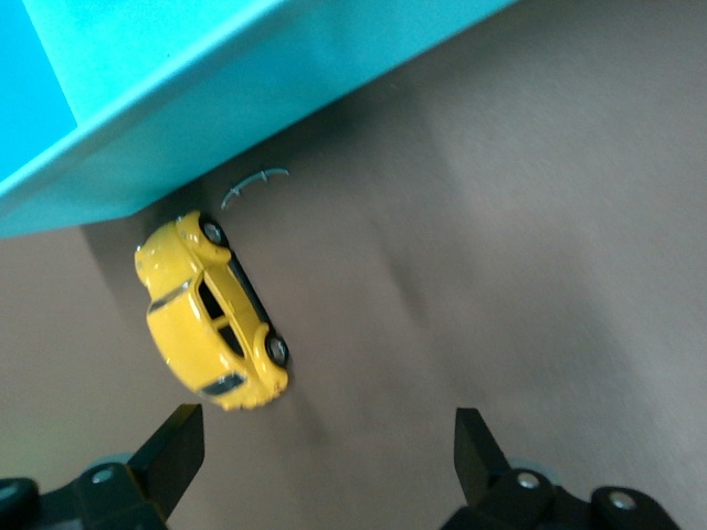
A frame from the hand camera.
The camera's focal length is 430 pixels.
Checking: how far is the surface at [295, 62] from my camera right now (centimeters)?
12.8
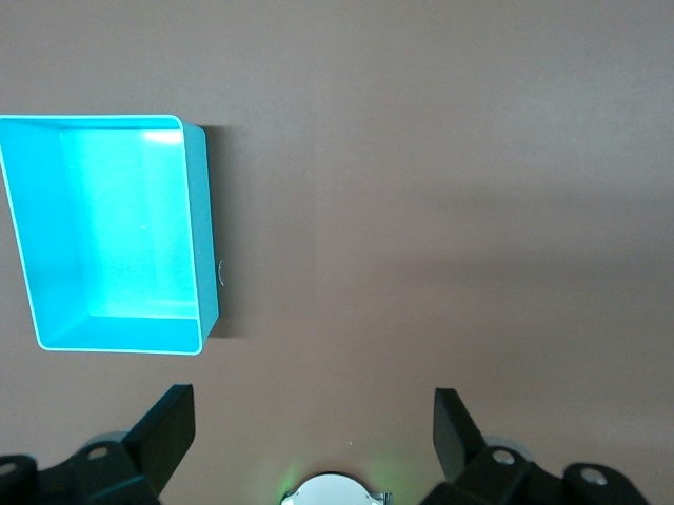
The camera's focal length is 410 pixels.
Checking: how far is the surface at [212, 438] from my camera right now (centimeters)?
72.7
